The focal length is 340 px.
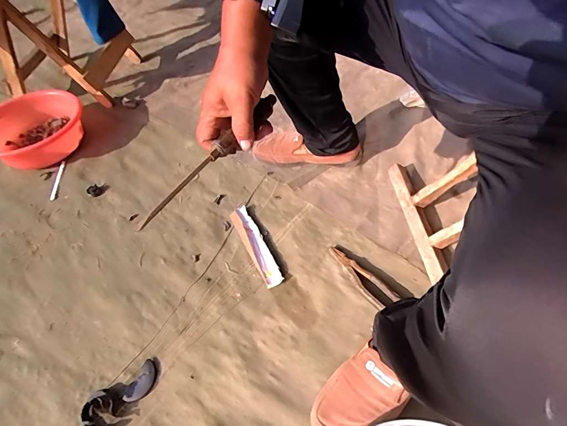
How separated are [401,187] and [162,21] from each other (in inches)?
43.72

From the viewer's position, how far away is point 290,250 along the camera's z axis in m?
0.689

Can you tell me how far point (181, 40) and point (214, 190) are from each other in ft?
2.399

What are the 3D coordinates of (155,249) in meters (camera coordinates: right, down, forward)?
(-0.270, 0.077, 0.722)

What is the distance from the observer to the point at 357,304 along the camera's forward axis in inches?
24.08

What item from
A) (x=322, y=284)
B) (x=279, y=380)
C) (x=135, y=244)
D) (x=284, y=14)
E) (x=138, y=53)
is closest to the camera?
(x=284, y=14)

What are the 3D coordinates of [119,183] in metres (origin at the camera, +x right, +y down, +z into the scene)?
(-0.405, -0.073, 0.846)

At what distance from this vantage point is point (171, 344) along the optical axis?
1.935ft

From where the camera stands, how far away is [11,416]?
543mm

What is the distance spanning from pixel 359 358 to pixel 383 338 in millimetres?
117

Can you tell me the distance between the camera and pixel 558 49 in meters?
0.164

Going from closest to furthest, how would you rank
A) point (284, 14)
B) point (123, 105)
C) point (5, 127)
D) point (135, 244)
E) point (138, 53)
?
point (284, 14)
point (135, 244)
point (5, 127)
point (123, 105)
point (138, 53)

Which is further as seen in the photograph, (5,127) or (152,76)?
(152,76)

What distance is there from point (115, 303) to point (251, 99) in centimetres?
48.3

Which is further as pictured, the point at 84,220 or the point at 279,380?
the point at 84,220

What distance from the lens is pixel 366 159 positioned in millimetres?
867

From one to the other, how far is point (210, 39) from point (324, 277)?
100.9 cm

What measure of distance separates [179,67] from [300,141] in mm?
605

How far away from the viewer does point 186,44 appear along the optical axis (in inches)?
47.32

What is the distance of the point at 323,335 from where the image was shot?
1.940 feet

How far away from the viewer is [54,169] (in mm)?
883

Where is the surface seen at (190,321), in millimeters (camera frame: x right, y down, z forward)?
(-164, 191, 609)

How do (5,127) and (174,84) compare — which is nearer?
(5,127)
